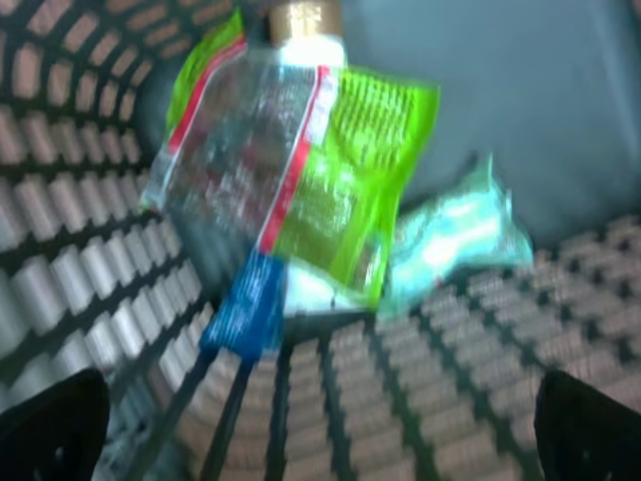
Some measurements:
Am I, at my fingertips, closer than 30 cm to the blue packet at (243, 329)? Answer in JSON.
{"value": true}
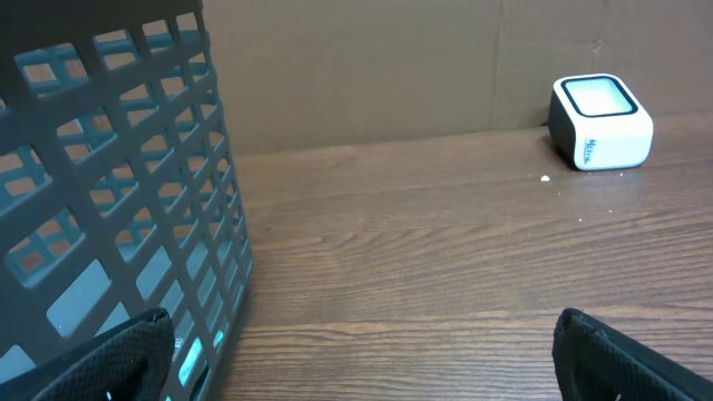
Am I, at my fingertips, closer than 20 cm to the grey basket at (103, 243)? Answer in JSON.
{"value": true}
